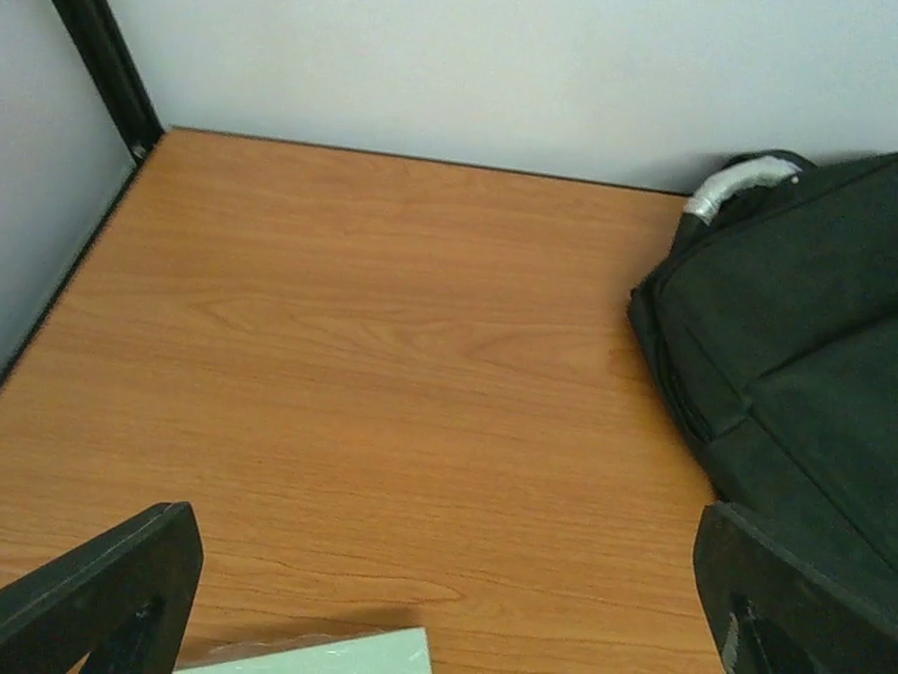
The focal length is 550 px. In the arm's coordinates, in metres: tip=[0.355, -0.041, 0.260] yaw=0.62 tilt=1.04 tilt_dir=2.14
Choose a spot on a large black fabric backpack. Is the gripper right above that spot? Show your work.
Large black fabric backpack: pixel (765, 319)
Where the gripper would land: (408, 654)
Offset right in the image: about 0.240 m
Offset up in the image: about 0.202 m
Image right, in the arm's axes = (cos(yaw), sin(yaw)) = (cos(0.62), sin(0.62)) = (0.814, 0.581)
Image up, in the arm's axes = (-sin(yaw), cos(yaw)) = (-0.581, 0.814)
Move = offset right * image right + offset up * image up = 0.240 * (0.814, 0.581) + 0.202 * (-0.581, 0.814) = (0.078, 0.304) m
Goal = tip + move = (0.355, -0.041) + (0.078, 0.304) = (0.433, 0.263) m
Distance to move = sqrt(0.078^2 + 0.304^2) = 0.314 m
Lined up (within 0.02 m)? 0.314 >= 0.02, so no
